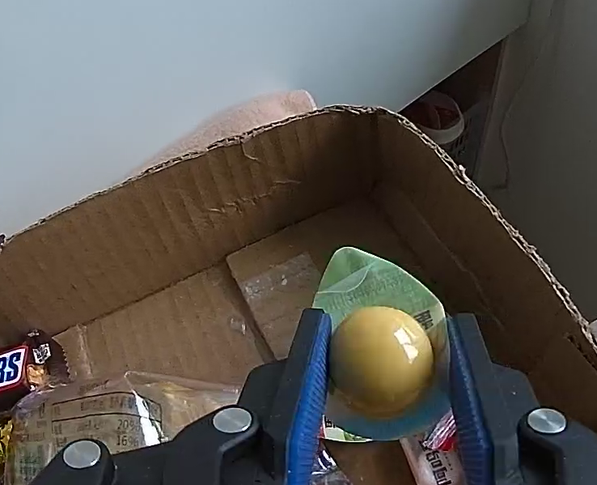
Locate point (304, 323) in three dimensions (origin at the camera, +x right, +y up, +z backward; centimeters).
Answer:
(0.1, -1.9, -11.4)

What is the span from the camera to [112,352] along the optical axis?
0.215 metres

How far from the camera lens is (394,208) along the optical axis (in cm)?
22.9

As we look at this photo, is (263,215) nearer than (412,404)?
No

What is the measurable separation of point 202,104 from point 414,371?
0.809 feet

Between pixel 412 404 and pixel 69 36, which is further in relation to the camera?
pixel 69 36

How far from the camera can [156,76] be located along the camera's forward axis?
26.8 centimetres

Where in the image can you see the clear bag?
(95,418)

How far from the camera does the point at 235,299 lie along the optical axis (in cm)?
22.3

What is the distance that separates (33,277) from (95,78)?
0.110 metres

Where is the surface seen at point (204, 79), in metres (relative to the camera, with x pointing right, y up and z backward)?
(-0.061, 0.099, -0.294)

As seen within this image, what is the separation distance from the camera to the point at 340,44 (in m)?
0.357

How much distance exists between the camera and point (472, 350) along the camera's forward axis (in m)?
0.098

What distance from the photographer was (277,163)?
212mm

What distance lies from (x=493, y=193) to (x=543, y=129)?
185 mm

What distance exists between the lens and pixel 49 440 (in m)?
0.129

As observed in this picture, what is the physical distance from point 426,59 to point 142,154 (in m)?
0.296

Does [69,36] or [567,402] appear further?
[69,36]
